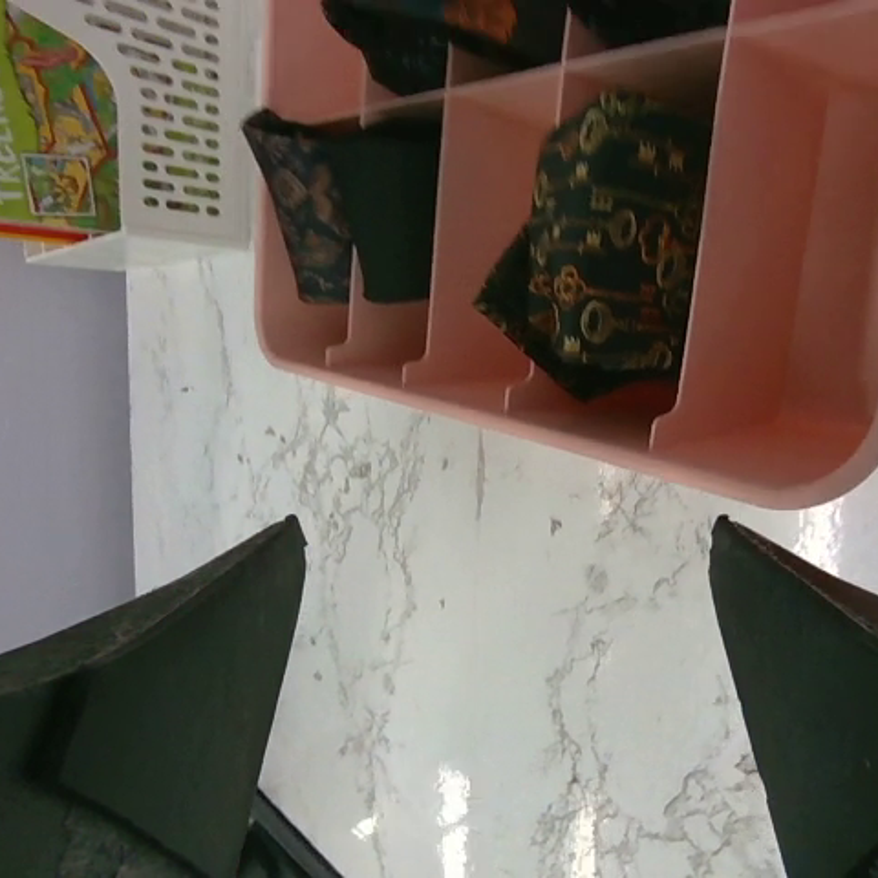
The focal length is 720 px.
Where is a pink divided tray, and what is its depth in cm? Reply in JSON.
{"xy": [869, 114], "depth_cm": 22.3}
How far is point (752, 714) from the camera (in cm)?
12.4
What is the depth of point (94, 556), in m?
0.83
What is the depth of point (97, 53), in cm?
46.7
